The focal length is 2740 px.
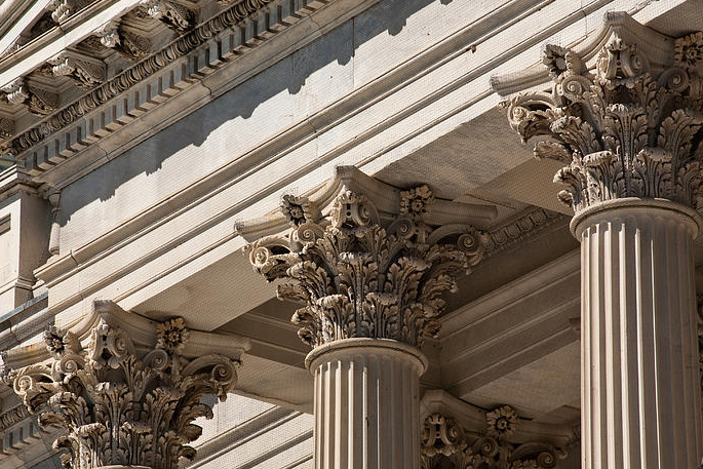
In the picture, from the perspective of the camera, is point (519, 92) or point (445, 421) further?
point (445, 421)

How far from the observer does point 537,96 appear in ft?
130

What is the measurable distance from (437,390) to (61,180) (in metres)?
7.72

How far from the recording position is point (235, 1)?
147 ft

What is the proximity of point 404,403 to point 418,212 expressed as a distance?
296 centimetres

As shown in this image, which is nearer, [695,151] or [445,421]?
[695,151]

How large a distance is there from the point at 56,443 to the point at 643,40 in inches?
546

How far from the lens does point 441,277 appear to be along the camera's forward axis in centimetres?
4249

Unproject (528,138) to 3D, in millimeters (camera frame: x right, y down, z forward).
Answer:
(2553, -1395, 39662)

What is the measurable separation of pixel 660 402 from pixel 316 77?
989cm

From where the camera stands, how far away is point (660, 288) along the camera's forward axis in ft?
123

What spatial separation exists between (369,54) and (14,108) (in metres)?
8.80

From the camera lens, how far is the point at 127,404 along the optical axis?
150 ft

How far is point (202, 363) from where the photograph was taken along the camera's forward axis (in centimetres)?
4656

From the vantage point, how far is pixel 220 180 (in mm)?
45419

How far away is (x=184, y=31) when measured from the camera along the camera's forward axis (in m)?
45.9

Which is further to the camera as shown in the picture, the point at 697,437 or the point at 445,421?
the point at 445,421

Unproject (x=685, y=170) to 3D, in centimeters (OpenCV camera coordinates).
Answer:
(465, -89, 3828)

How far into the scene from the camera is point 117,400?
4551cm

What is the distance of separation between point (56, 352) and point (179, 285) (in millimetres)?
2553

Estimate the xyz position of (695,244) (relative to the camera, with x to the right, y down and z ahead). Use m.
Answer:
(5.66, 0.17, 45.13)
